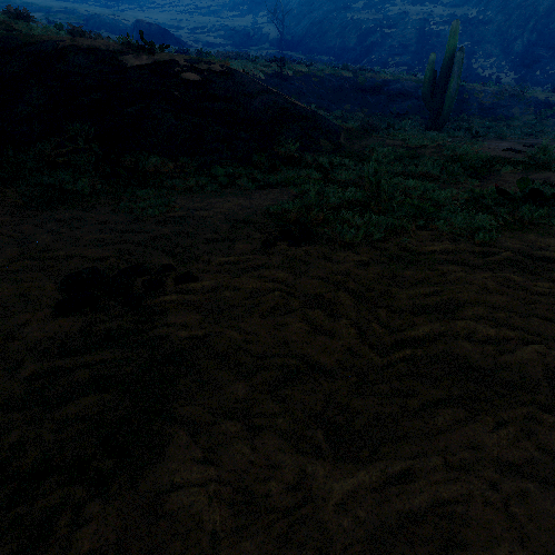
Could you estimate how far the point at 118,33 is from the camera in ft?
156

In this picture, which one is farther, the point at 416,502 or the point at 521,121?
the point at 521,121

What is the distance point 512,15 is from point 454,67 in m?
39.6

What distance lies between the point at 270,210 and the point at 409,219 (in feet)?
5.14

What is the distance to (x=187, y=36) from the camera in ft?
181

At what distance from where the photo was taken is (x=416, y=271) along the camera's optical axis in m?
2.52

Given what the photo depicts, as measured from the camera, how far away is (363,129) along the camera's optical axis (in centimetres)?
1157

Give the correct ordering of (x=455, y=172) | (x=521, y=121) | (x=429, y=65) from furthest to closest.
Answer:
1. (x=521, y=121)
2. (x=429, y=65)
3. (x=455, y=172)

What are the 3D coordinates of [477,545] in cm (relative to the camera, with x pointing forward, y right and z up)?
(93, 53, -71)

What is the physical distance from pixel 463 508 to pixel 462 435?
0.88 ft

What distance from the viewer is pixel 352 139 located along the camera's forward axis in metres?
10.3

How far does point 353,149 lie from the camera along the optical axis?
31.2 ft

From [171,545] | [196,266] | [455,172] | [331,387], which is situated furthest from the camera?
[455,172]

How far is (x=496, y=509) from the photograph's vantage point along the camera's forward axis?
39.9 inches

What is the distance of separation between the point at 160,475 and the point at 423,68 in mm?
47400

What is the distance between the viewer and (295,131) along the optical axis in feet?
27.1

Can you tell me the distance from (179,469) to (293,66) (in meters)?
22.6

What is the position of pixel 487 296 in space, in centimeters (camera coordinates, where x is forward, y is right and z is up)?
(217, 133, -11)

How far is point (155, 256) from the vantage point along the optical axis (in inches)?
114

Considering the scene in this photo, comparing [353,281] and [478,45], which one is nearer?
[353,281]

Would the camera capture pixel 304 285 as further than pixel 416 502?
Yes

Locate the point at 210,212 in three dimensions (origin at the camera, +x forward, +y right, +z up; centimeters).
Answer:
(415, -76, 76)

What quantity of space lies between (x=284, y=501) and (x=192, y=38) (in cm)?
6658
